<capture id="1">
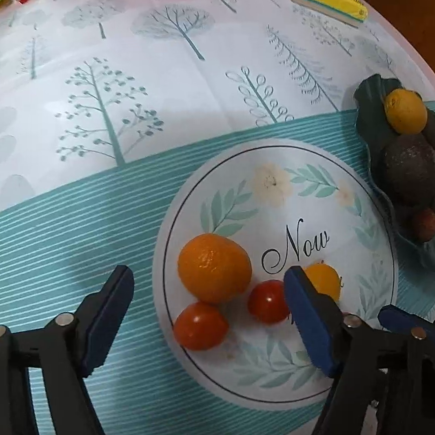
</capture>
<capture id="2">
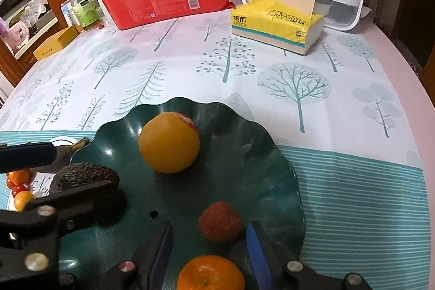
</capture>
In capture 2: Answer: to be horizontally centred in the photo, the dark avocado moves right.
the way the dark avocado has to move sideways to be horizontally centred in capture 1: left.
